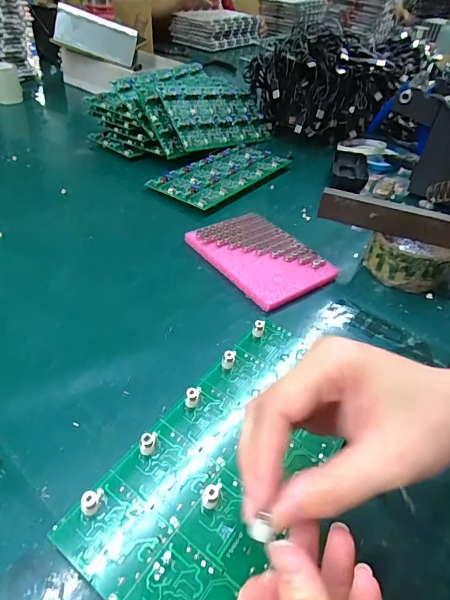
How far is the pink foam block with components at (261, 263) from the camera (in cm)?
44.6
